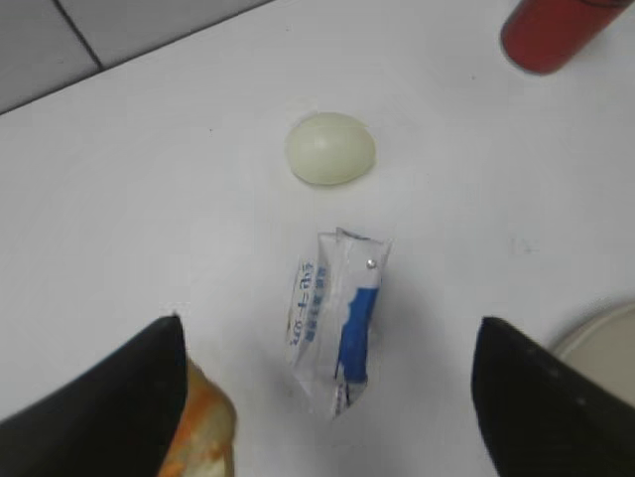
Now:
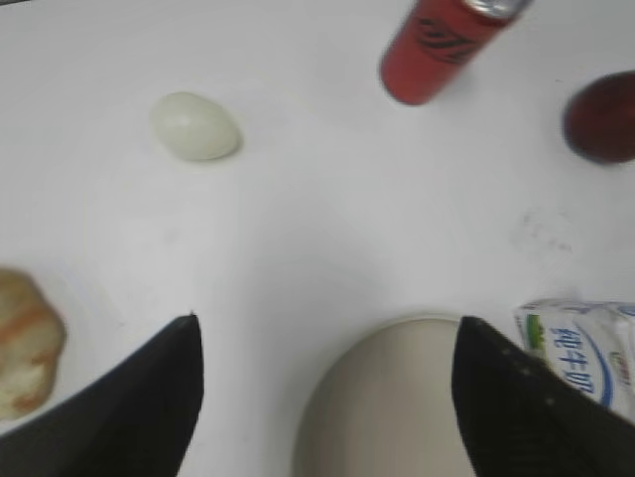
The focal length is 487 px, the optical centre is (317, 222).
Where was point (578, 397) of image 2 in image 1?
on the gripper
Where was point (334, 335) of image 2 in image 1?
hidden
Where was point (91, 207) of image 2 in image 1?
[231, 264]
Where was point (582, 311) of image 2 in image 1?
out of view
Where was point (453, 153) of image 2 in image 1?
[610, 117]
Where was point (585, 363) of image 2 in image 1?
out of view
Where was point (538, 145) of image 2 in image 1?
out of view
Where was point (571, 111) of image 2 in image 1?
out of view
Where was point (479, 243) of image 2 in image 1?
out of view
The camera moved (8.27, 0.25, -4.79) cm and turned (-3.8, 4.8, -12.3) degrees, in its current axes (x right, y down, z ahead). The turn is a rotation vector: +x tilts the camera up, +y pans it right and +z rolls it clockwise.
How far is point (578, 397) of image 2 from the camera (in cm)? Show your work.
Same point in image 1: it moves with the camera, so can't triangulate
Depth by eye ≈ 8.3 cm
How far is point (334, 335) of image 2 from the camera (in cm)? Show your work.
Same point in image 1: hidden, so can't triangulate
Depth by eye ≈ 39.4 cm
